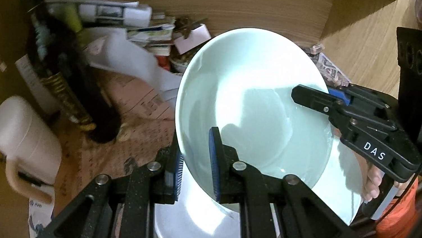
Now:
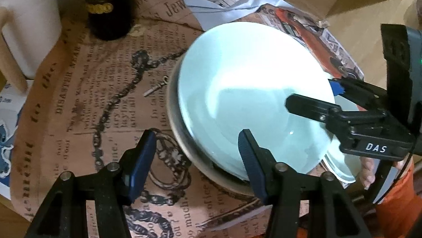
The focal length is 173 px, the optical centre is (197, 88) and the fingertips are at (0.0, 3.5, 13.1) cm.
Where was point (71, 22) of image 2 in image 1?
[67, 134]
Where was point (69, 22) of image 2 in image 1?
[65, 135]
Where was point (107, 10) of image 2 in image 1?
[92, 127]
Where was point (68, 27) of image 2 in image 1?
[65, 140]
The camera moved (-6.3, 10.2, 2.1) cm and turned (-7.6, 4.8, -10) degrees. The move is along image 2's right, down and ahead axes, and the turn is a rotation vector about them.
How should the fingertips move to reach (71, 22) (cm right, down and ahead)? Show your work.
Match in image 1: (67, 134)
Lens distortion: too large to triangulate
Depth ~ 18.7 cm
Right of the camera ~ -18.3 cm
Down from the camera ~ -9.5 cm
Offset = (right, down, depth) - fingertips = (-18.3, -9.5, 18.7) - (0.0, 3.5, 13.1) = (-18.3, -13.0, 5.6) cm
Between the fingers? no
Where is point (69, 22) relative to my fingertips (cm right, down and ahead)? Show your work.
Match in image 1: (65, 135)
Lens distortion: too large to triangulate
Depth ~ 18.4 cm
Right of the camera ~ -18.4 cm
Down from the camera ~ -9.4 cm
Offset = (right, down, depth) - fingertips = (-18.4, -9.4, 18.4) - (0.0, 3.5, 13.1) = (-18.4, -12.9, 5.3) cm
Between the fingers? no
